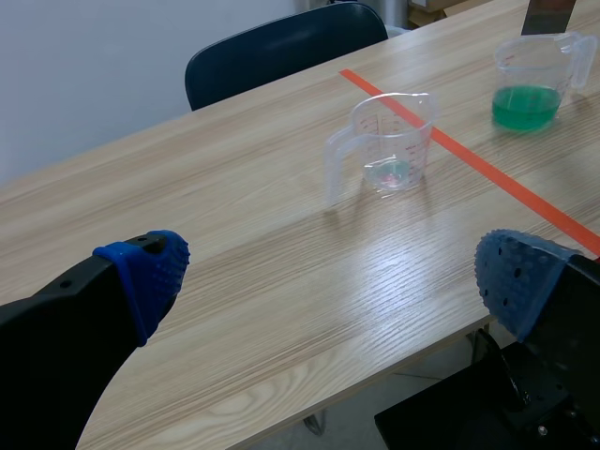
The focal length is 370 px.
- farther item, the spot at pixel (293, 297) vs the spot at pixel (516, 75): spot at pixel (516, 75)
- the spot at pixel (166, 31) distance from the spot at pixel (293, 297) (m): 0.988
- the spot at pixel (166, 31) camera range (m): 1.025
- the spot at pixel (386, 60) z-depth (m): 0.689
- range to the spot at pixel (548, 179) (m): 0.402
